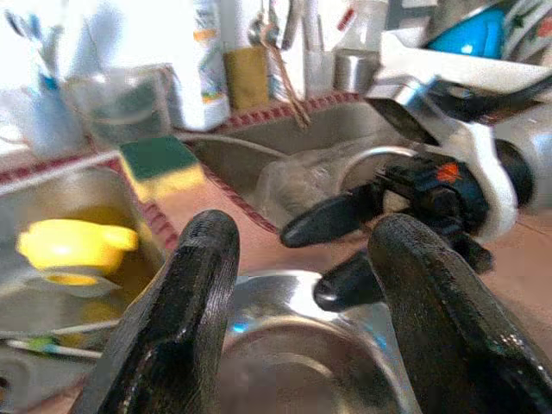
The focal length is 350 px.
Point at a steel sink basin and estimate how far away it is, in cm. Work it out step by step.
Pixel: (92, 194)
Edges: (56, 178), (86, 322)
Apparent size = sqrt((86 - 56)^2 + (322 - 178)^2) = 147 px
True size: about 17.9 cm
Depth = focal length * true size / apparent size = 350 * 17.9 / 147 = 42.6 cm
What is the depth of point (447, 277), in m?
0.070
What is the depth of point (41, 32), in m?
0.366
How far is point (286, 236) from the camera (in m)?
0.238
